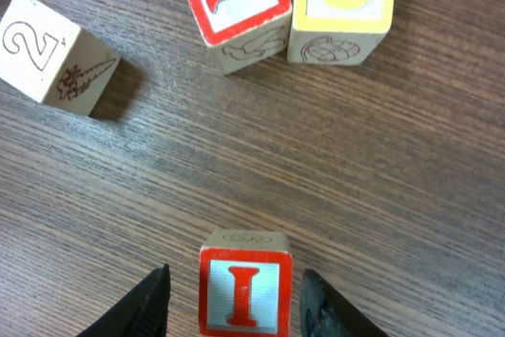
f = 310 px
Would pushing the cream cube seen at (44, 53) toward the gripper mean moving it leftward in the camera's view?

no

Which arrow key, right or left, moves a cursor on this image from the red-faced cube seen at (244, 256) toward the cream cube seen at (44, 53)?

left

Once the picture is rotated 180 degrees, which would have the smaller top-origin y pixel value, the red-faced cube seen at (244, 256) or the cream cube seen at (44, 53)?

the red-faced cube

